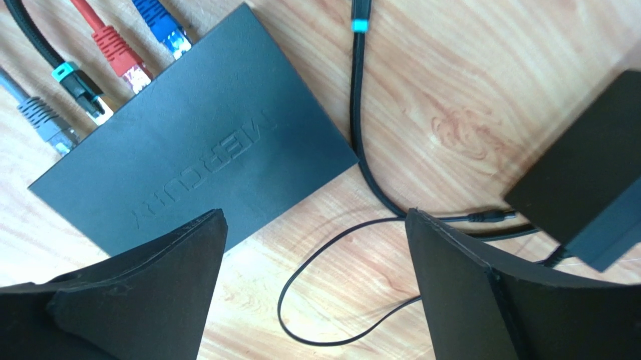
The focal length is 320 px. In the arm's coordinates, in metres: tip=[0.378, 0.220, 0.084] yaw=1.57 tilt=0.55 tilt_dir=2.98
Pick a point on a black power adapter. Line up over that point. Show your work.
Black power adapter: at (595, 188)
Where the gripper would land: (309, 185)
Error right in the image ≈ 0.160 m
Error up in the image ≈ 0.000 m
Image right, in the arm's axes = (cos(yaw), sin(yaw)) = (cos(1.57), sin(1.57)) = (0.001, 1.000)
Image up, in the arm's axes = (-sin(yaw), cos(yaw)) = (-1.000, 0.001)
Move = error right * image right + error up * image up = 0.160 * (0.001, 1.000) + 0.000 * (-1.000, 0.001) = (0.000, 0.160) m
New position = tip + move = (0.378, 0.220) + (0.000, 0.160) = (0.378, 0.380) m
Distance to move = sqrt(0.000^2 + 0.160^2) = 0.160 m
Lined up before the move (within 0.02 m)? 0.160 >= 0.02, so no
